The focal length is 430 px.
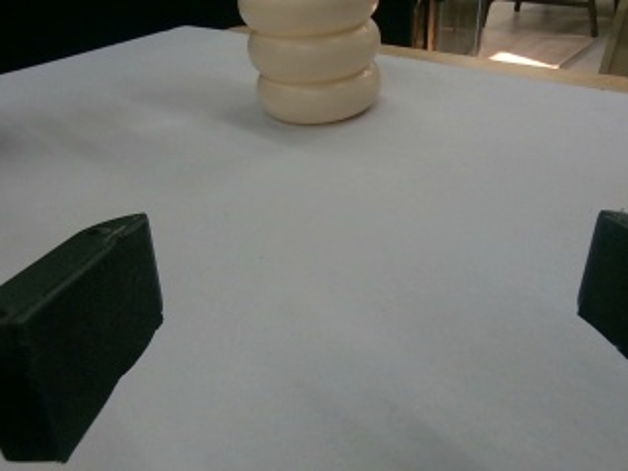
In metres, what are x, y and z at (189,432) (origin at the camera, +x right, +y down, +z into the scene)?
(-0.042, 0.067, 0.146)

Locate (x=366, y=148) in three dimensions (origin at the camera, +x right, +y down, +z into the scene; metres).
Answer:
(0.037, -0.061, 0.297)

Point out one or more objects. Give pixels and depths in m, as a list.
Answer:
- holder (316, 59): 0.297 m

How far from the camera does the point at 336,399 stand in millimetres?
149

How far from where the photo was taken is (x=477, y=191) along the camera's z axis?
24.0cm

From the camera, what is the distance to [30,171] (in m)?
0.322

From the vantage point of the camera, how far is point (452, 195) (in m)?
0.239

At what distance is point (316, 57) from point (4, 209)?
8.93 inches

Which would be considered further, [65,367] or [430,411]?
[430,411]

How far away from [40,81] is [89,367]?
0.554m

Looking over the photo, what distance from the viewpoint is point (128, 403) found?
0.521 ft

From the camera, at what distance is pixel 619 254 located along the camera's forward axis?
67 millimetres

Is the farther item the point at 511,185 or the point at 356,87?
the point at 356,87

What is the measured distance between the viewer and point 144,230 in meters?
0.086

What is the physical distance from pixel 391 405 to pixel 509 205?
0.448 ft

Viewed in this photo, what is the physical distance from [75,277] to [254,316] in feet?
0.398

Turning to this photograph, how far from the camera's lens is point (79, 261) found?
0.071 m

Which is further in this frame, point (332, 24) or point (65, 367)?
point (332, 24)
